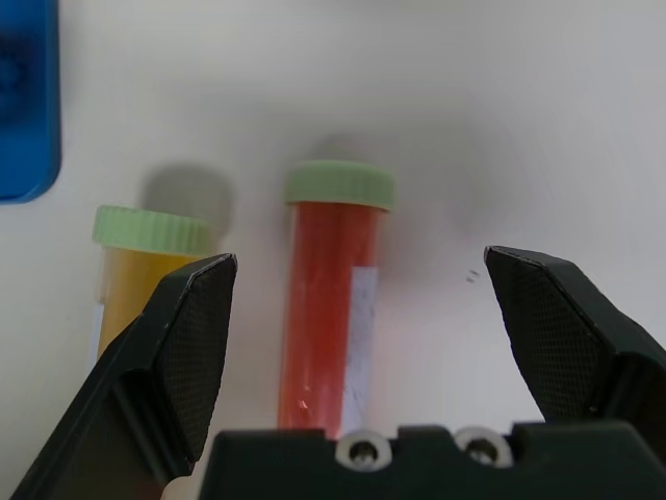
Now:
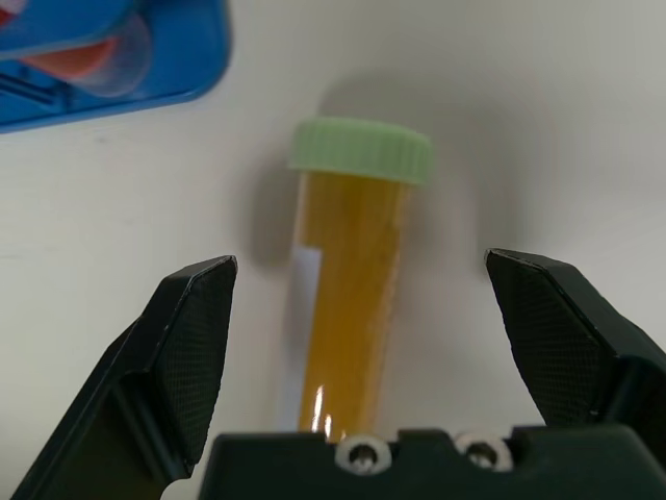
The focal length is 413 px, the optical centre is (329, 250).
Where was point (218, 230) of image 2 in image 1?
[39, 288]
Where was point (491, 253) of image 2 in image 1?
on the gripper
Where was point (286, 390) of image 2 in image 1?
hidden
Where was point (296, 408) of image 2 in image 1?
hidden
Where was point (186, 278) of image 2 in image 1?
on the gripper
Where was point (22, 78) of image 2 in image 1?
out of view
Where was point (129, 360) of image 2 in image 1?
on the gripper
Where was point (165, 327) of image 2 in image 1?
on the gripper
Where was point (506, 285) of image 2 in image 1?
on the gripper
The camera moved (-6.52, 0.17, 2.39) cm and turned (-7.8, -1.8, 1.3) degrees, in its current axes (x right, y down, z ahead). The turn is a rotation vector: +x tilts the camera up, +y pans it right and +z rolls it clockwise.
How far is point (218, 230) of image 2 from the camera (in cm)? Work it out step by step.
In image 1: (39, 288)
Lens distortion: small
With the camera's turn undone = (39, 288) rotated by (7.8, 1.8, -1.3) degrees = (59, 238)
Parallax in x = 59 - 218 = -159 px
Pixels from centre = 59 - 329 = -270 px
Depth = (focal length × move right - pixels from centre × move ahead) / parallax = (413 × (-6.52) - (-270) × 2.39) / (-159) = (-2692.76 - (-645.3)) / (-159) = -2047.46 / (-159) = 12.9 cm
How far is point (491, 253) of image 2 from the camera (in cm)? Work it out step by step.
In image 1: it moves with the camera, so can't triangulate
Depth ≈ 9.6 cm
